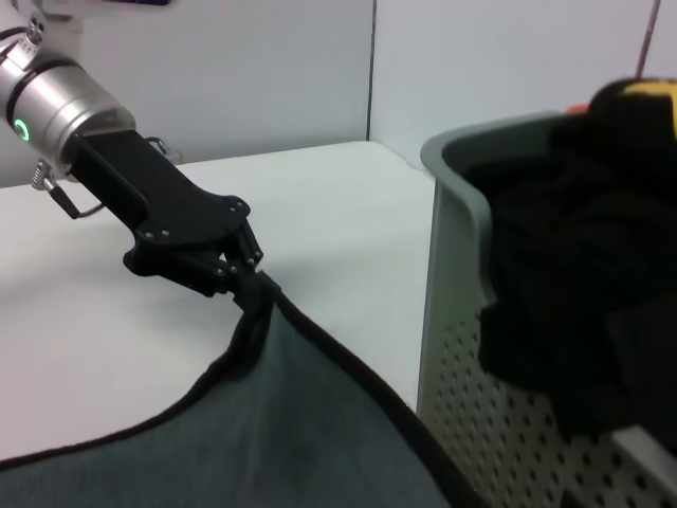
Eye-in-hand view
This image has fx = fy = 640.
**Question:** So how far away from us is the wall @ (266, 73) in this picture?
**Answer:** 0.824 m

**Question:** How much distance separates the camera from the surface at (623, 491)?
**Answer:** 0.216 m

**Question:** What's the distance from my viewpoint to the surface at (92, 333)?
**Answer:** 0.523 m

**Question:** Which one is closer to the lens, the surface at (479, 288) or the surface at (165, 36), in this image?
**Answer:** The surface at (479, 288)

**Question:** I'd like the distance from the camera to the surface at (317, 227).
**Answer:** 0.692 m

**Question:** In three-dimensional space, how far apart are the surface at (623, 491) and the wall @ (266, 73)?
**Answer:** 0.711 m

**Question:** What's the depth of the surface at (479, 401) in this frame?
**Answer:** 0.295 m

